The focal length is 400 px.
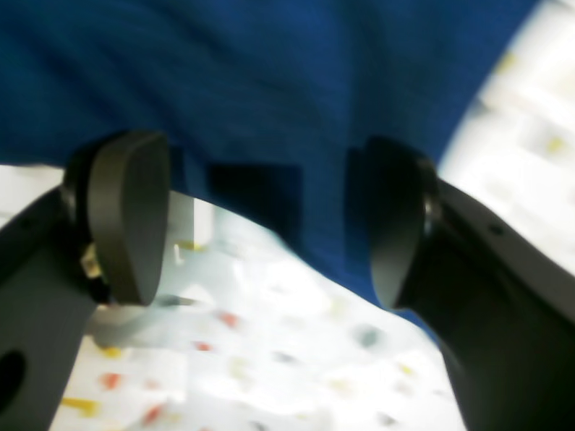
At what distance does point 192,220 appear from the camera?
6.62 inches

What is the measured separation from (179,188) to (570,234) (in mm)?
168

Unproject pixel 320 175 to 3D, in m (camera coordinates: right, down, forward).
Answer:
(0.013, -0.016, 0.160)

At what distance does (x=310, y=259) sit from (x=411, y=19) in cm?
10.0

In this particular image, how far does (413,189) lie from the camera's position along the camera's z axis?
88 mm

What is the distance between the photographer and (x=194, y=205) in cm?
16.6

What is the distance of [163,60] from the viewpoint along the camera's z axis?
142 millimetres

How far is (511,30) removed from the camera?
0.14m

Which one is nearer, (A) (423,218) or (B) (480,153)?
(A) (423,218)

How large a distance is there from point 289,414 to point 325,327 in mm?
50

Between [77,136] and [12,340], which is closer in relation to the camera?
[12,340]

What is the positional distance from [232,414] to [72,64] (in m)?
0.17

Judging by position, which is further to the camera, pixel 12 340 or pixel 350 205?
pixel 350 205

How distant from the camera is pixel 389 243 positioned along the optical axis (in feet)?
0.32

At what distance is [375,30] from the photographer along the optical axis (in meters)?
0.14

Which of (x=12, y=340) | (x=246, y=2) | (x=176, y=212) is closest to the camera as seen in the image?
(x=12, y=340)

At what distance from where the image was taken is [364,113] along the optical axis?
0.15 meters

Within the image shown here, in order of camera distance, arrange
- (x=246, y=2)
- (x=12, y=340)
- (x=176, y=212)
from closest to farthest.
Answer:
(x=12, y=340), (x=246, y=2), (x=176, y=212)

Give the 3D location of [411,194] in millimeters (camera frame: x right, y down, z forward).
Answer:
(27, -5, 88)

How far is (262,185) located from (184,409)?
11.9 cm

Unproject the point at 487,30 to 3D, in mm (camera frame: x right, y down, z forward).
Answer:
(71, -66, 142)

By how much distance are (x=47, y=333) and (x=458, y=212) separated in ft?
0.27

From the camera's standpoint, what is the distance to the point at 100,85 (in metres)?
0.14
